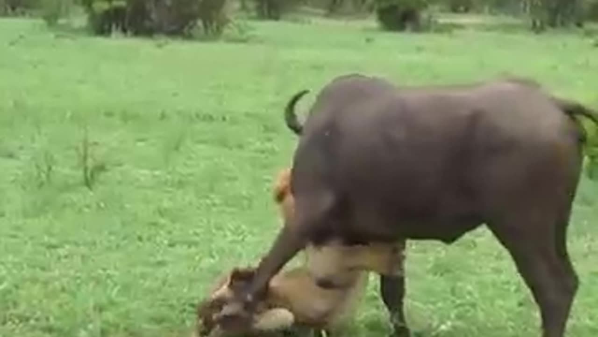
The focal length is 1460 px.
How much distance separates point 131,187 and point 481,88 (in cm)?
509

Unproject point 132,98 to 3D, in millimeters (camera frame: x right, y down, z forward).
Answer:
(-1909, -797, 16781)

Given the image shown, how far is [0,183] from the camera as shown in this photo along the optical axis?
10.8 m

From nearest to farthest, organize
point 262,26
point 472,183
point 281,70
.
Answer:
point 472,183 < point 281,70 < point 262,26

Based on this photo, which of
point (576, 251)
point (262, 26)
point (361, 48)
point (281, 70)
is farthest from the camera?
point (262, 26)

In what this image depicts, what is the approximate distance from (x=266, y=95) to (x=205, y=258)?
936 centimetres

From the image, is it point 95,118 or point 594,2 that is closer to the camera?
point 95,118

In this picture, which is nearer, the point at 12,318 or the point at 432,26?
the point at 12,318

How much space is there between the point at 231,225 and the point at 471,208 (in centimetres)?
372

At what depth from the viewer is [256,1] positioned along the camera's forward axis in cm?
4053

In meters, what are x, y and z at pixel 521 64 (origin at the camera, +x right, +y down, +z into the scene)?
(3.56, -1.66, 23.39)

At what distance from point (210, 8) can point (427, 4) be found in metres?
9.01

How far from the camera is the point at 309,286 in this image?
20.8 feet

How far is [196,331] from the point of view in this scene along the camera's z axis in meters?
6.57

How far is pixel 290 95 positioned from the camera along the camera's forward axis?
57.5 ft

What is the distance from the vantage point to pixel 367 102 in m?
6.13

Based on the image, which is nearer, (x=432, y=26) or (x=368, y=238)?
(x=368, y=238)

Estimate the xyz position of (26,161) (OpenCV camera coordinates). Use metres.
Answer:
(-2.21, -0.06, 11.88)

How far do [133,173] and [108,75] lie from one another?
8384mm

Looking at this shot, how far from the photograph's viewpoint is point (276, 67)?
21.6 metres

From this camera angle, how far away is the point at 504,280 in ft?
26.6

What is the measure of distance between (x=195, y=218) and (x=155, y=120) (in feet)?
17.9

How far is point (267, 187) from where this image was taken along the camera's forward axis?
10992 millimetres
